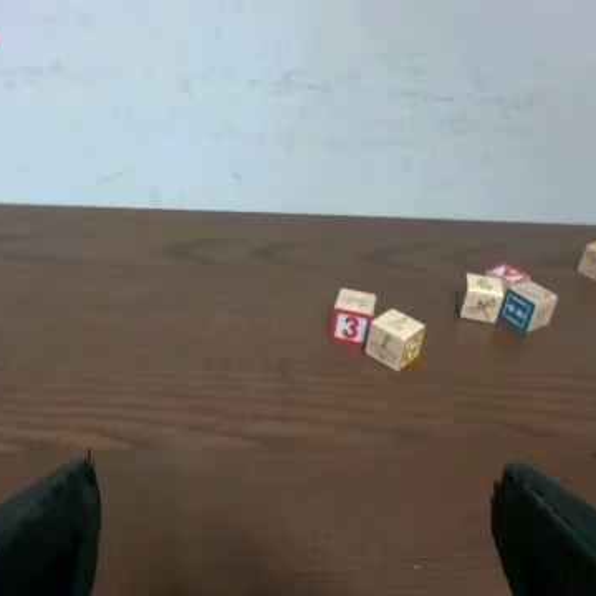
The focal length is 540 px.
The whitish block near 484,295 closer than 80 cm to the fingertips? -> yes
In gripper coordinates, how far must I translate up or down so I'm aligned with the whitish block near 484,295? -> down 12.0 cm
